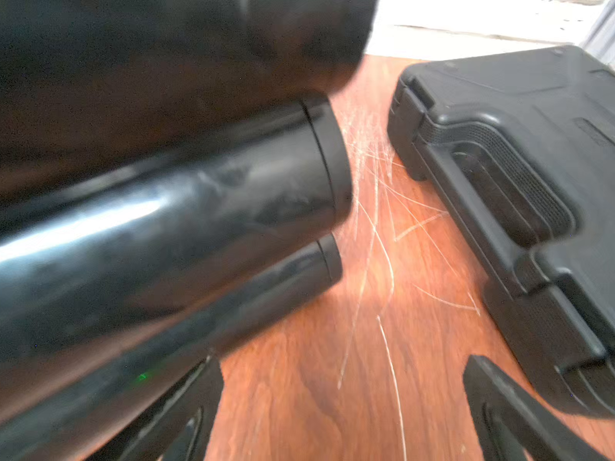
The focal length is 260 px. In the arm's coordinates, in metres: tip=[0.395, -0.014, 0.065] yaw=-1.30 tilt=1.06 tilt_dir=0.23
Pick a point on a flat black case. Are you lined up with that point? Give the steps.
Flat black case: pixel (587, 200)
Going straight down, the gripper lands at: (340, 387)
Gap right in the image ~ 0.136 m
Gap up in the image ~ 0.083 m
Image right, in the arm's axes = (cos(yaw), sin(yaw)) = (cos(-1.30), sin(-1.30)) = (0.267, -0.964)
Image up, in the arm's axes = (-sin(yaw), cos(yaw)) = (0.964, 0.267)
Move = gap right * image right + gap up * image up = 0.136 * (0.267, -0.964) + 0.083 * (0.964, 0.267) = (0.116, -0.109) m
Goal = tip + move = (0.395, -0.014) + (0.116, -0.109) = (0.511, -0.123) m
Distance to move = sqrt(0.116**2 + (-0.109)**2) = 0.159 m
Lined up (within 0.02 m)? 0.159 >= 0.02, so no
